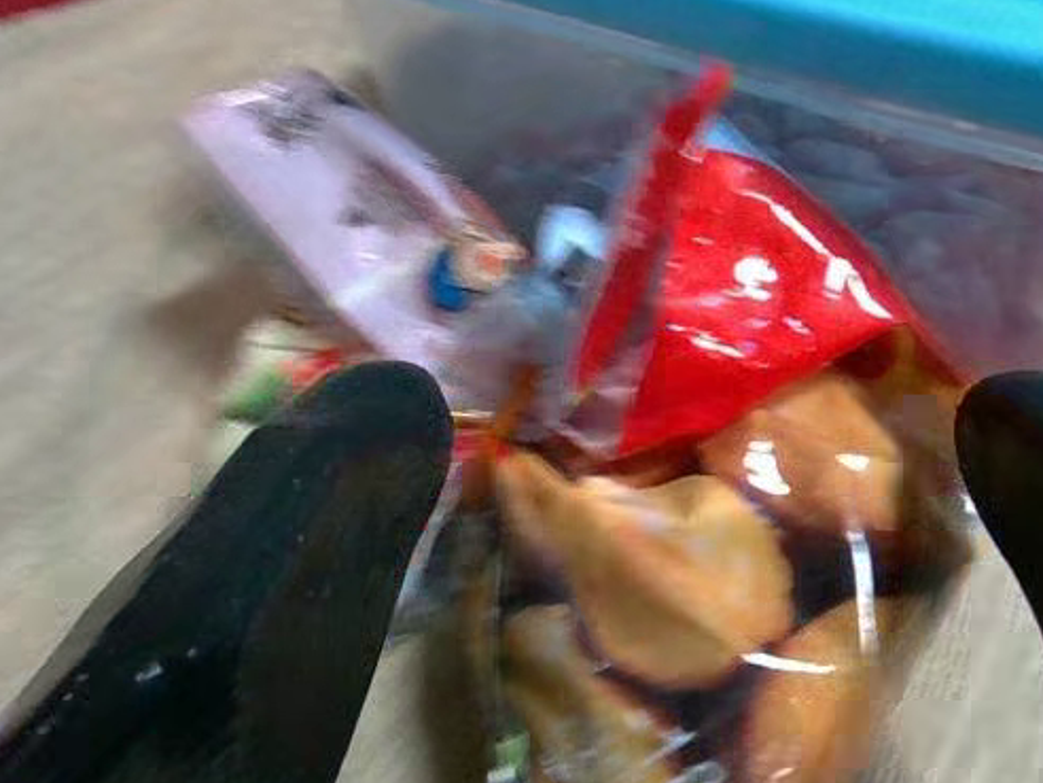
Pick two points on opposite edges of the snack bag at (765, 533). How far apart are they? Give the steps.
Physical size ≈ 4.9 cm
Opposite edges: (563, 421), (925, 621)
Size in pixels = sqrt((925 - 563)^2 + (621 - 421)^2) = 414 px
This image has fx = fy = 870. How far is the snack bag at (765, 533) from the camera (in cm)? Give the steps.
Depth = focal length * physical size / size in pixels = 870 * 4.9 / 414 = 10.3 cm
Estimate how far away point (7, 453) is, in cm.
16.7
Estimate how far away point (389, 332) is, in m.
0.129
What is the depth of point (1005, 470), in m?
0.092
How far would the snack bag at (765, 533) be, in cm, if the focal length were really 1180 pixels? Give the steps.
Depth = focal length * physical size / size in pixels = 1180 * 4.9 / 414 = 14.0 cm
